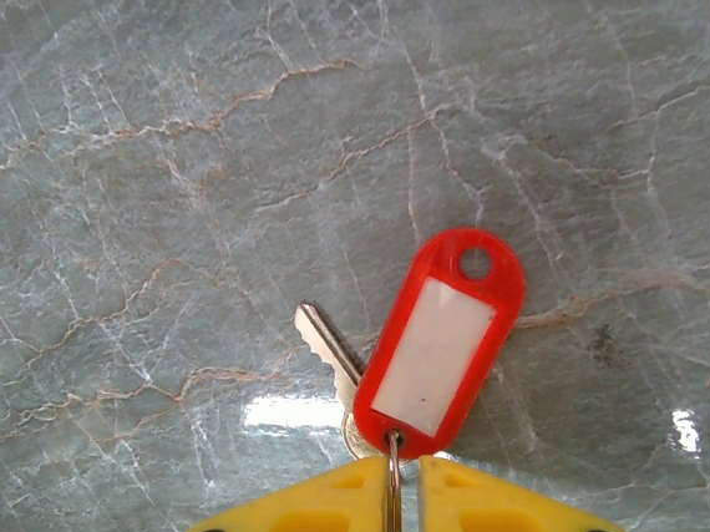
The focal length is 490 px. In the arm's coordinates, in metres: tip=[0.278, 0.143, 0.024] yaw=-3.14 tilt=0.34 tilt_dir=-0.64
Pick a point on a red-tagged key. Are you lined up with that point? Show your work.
Red-tagged key: pixel (439, 340)
Spot straight below the gripper: (413, 461)
Offset right in the picture ~ 0.005 m
Offset up in the picture ~ 0.026 m
Picture right, in the arm's axes = (cos(yaw), sin(yaw)) = (cos(-3.14), sin(-3.14)) = (-1.000, -0.002)
Picture up, in the arm's axes = (-sin(yaw), cos(yaw)) = (0.002, -1.000)
Move = offset right * picture right + offset up * picture up = 0.005 * (-1.000, -0.002) + 0.026 * (0.002, -1.000) = (-0.005, -0.026) m
New position = tip + move = (0.278, 0.143) + (-0.005, -0.026) = (0.273, 0.117) m
Length of the move = sqrt((-0.005)**2 + (-0.026)**2) = 0.026 m
Lined up (within 0.02 m)? 0.026 >= 0.02, so no
